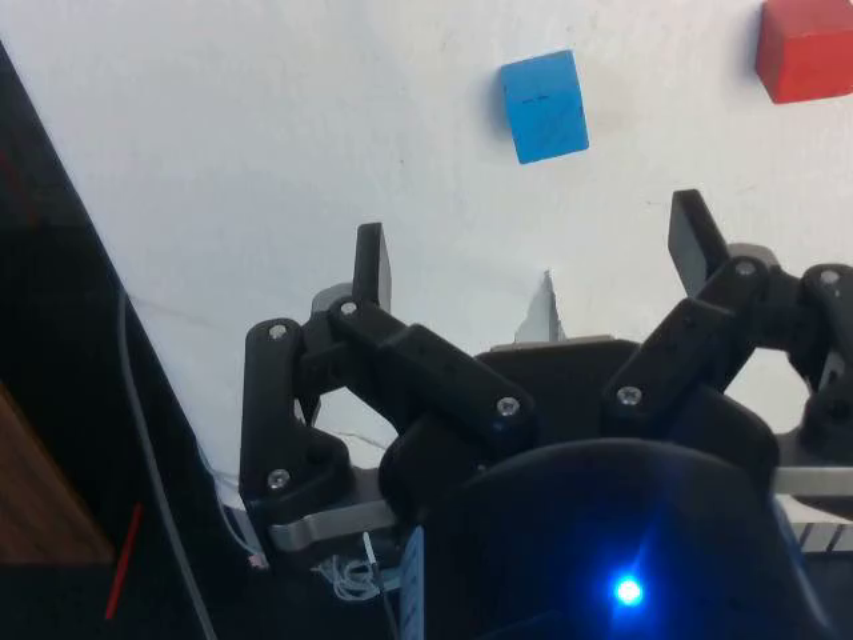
Tell me if the blue cube is wider than 0.1 m.
1) Yes
2) No
2) No
